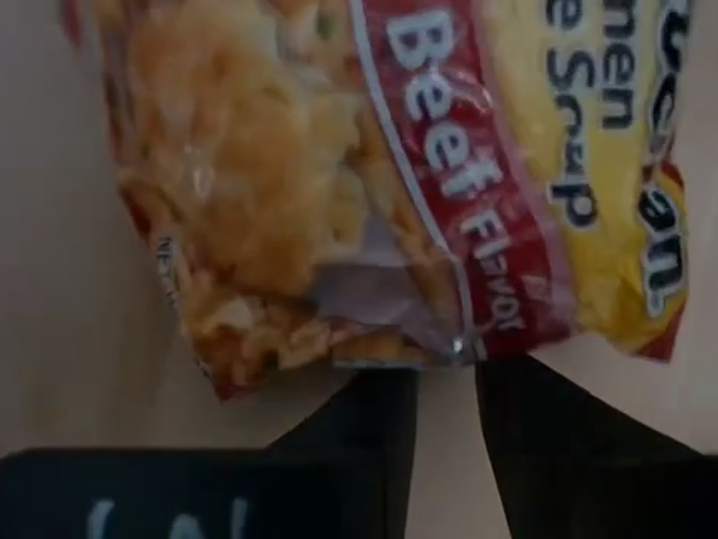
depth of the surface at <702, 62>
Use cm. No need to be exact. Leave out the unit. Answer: 14
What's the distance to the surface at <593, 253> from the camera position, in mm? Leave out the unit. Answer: 64
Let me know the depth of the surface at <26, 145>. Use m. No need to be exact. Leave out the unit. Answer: 0.09
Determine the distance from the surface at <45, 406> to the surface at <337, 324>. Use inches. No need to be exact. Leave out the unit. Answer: 2
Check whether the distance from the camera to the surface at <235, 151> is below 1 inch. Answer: No
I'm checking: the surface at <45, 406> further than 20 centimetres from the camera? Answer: No
